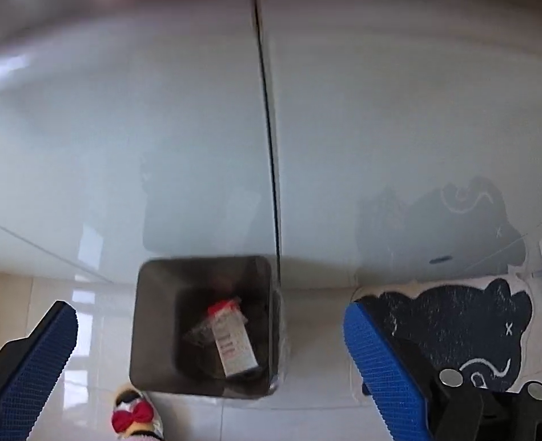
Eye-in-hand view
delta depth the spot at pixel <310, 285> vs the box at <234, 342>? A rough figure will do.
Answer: 11 inches.
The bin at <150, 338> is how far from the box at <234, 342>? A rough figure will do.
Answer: 5 inches.
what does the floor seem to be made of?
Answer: it looks like shiny, light-coloured tiles.
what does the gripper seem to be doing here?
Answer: possibly reaching toward the bin on the floor
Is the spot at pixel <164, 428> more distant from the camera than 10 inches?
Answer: Yes.
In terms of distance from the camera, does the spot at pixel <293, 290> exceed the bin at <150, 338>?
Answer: Yes.
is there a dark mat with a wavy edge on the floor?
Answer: yes, on the right side
